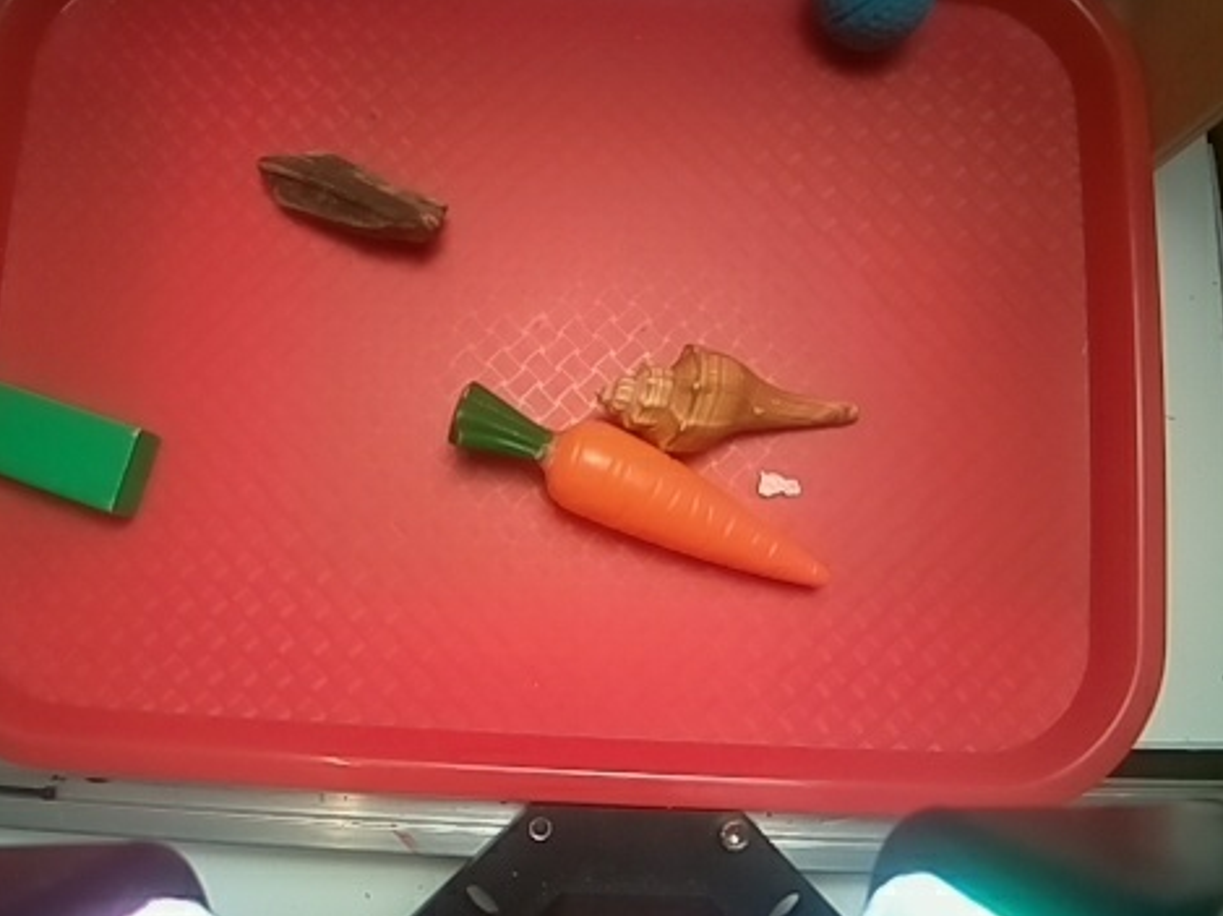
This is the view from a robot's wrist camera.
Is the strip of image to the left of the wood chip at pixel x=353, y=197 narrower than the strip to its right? yes
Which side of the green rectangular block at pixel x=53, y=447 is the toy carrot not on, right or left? left
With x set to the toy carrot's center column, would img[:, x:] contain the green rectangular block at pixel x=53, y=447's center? no
